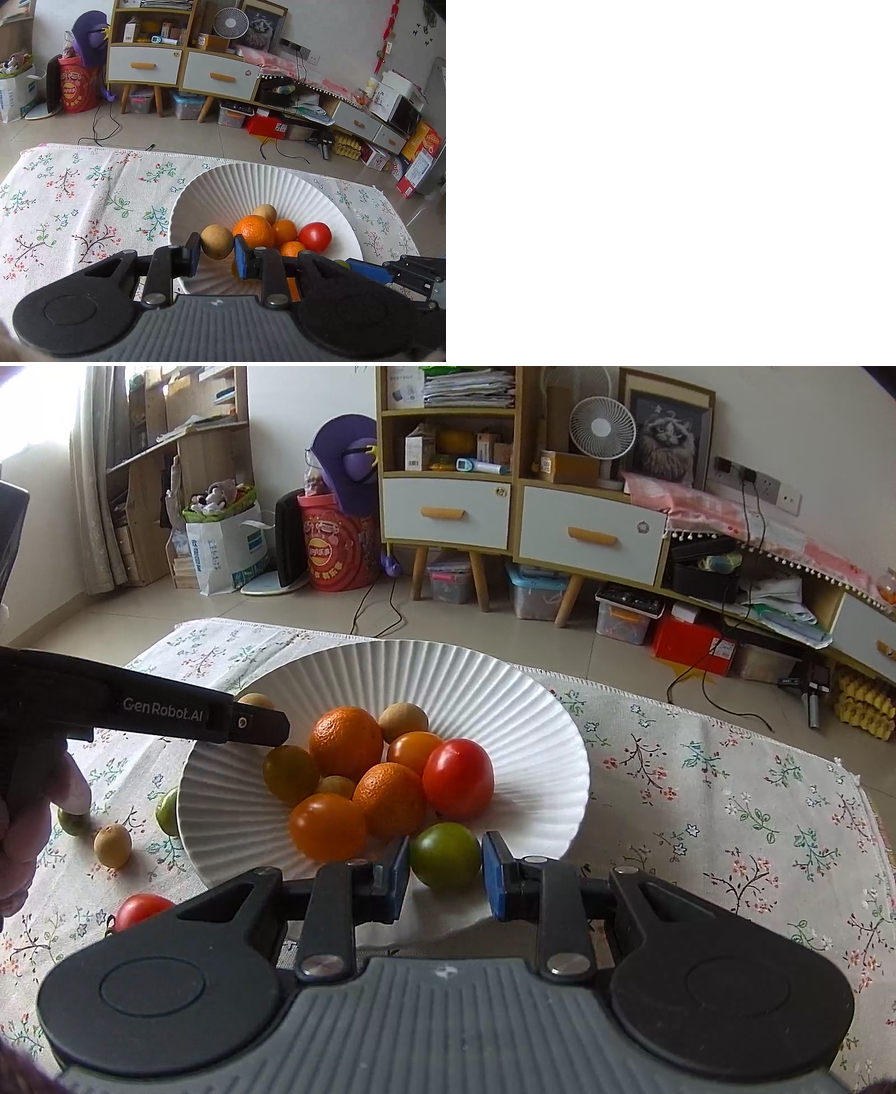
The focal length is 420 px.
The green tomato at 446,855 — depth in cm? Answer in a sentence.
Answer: Seen from the camera, the green tomato at 446,855 lies at a depth of 13.2 cm.
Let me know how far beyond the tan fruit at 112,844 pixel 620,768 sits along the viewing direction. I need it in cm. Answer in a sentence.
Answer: From the camera, pixel 620,768 is more distant than the tan fruit at 112,844 by 7.3 cm.
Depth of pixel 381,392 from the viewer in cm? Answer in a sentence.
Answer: Relative to the camera, pixel 381,392 sits at a depth of 79.3 cm.
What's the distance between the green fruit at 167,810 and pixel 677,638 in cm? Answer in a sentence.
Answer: The distance separating the green fruit at 167,810 and pixel 677,638 is roughly 111.8 cm.
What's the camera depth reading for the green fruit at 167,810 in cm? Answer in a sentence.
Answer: Judging by eye, the green fruit at 167,810 is 19.8 cm from the camera.
